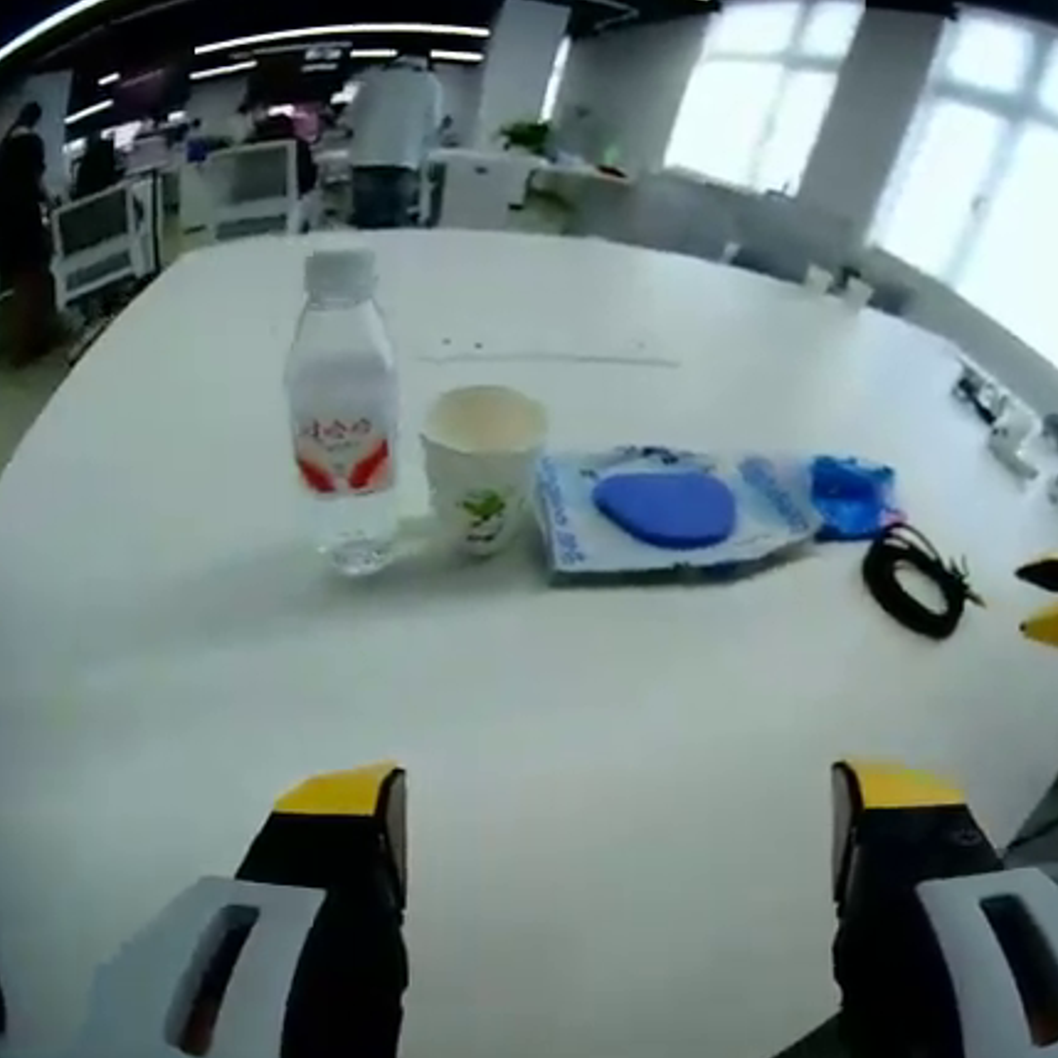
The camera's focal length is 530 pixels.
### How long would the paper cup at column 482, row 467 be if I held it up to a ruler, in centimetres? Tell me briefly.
The length of the paper cup at column 482, row 467 is about 9.3 centimeters.

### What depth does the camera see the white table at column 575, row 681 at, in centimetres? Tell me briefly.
The white table at column 575, row 681 is at a depth of 26.2 centimeters.

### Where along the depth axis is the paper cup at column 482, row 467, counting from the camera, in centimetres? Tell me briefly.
Looking through the camera, the paper cup at column 482, row 467 is about 25.1 centimeters away.

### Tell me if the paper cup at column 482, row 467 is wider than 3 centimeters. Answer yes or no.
yes

